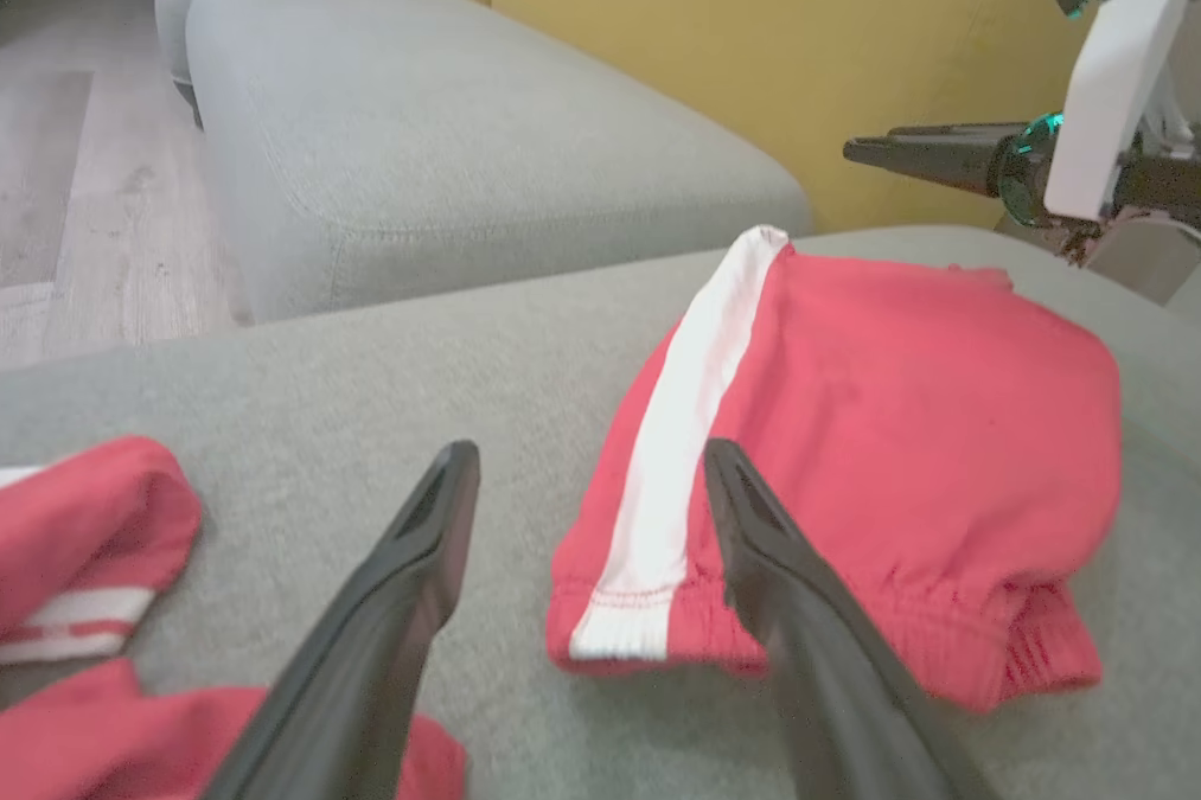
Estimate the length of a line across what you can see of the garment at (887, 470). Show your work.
Actual span ≈ 14.5 cm
Edges: (605, 442), (1117, 494)
Span in pixels = √((1117 − 605)² + (494 − 442)²) = 515 px
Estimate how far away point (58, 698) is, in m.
0.111
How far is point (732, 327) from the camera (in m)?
0.241
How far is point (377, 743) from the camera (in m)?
0.062
